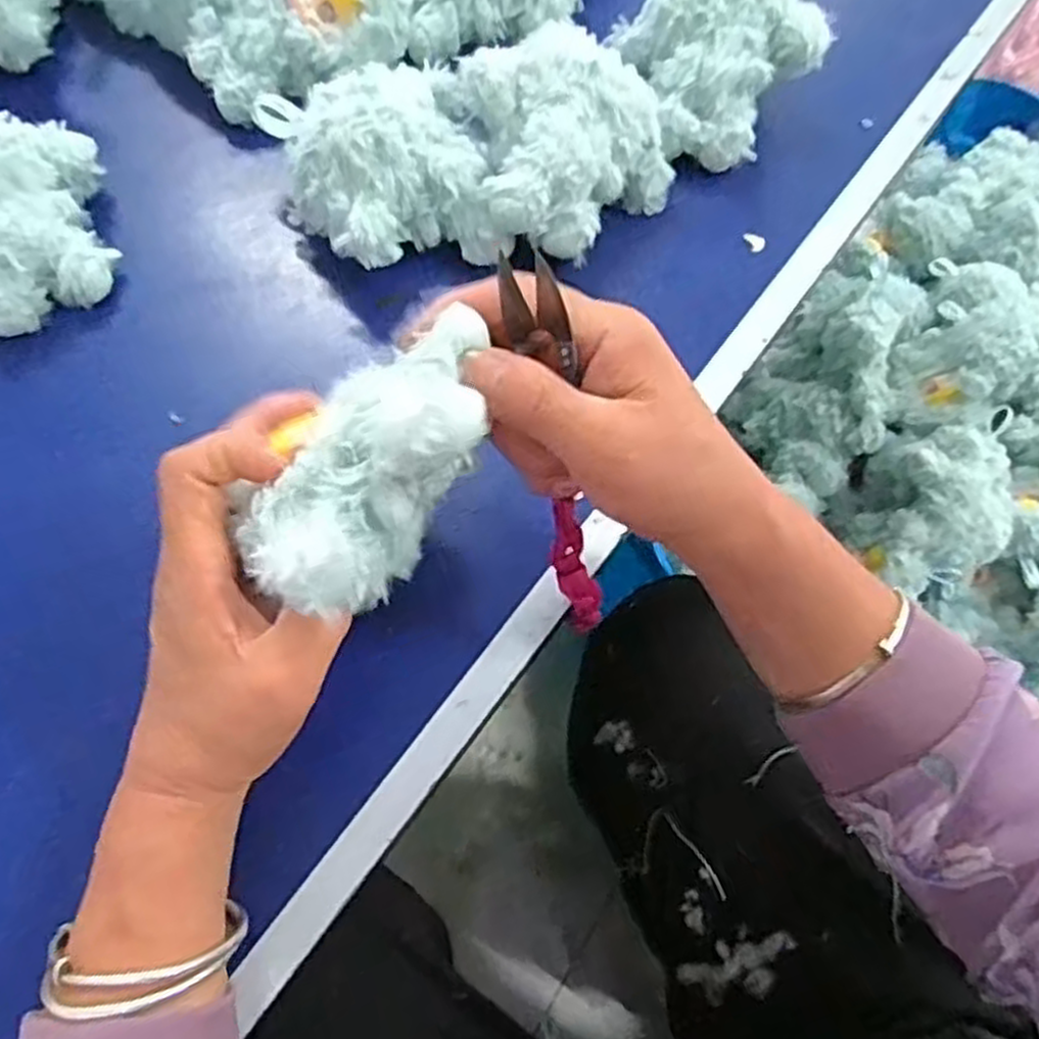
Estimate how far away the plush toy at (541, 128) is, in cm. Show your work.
Edge pixels: (561, 22), (561, 260)
True size ≈ 13.4 cm
Size in pixels = 260 - 22 = 238 px
Focal length ≈ 800 px
Depth = focal length × true size / size in pixels = 800 × 13.4 / 238 = 45.0 cm
